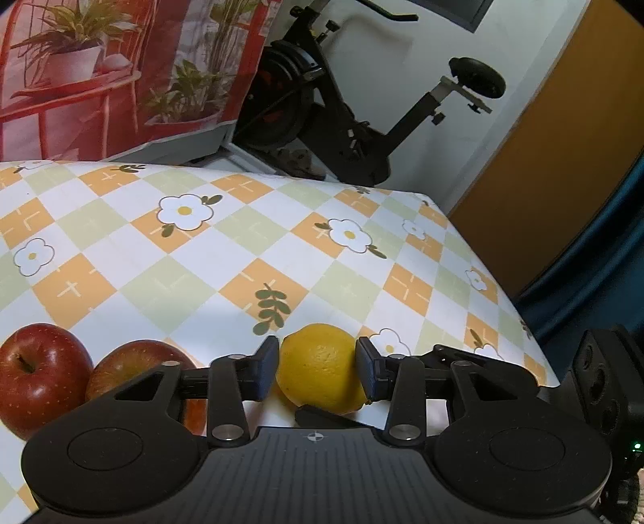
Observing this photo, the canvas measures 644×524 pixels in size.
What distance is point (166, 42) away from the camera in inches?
22.41

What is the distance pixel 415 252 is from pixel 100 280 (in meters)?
0.351

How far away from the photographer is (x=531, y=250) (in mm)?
658

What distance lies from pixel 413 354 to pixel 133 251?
0.262 meters

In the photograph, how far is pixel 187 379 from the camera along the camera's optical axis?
90 mm

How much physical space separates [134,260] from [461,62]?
0.973 m

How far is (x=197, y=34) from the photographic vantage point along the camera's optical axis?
24.78 inches

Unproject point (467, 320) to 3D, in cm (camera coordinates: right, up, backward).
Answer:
(17.8, -5.6, -32.1)

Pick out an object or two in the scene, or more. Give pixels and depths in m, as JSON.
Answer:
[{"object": "checked flowered tablecloth", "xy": [201, 262], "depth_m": 0.241}, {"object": "yellow lemon", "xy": [318, 371], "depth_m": 0.151}, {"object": "exercise bike", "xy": [342, 121], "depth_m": 0.935}]

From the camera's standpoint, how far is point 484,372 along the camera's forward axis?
0.085m

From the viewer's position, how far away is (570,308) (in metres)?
0.553

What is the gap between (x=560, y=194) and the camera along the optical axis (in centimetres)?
54.6

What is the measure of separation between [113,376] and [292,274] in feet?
0.598

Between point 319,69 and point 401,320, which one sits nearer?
point 401,320

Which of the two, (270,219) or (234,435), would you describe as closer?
(234,435)

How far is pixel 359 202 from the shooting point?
409mm

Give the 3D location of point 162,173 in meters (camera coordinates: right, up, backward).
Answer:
(-0.174, 0.113, -0.298)
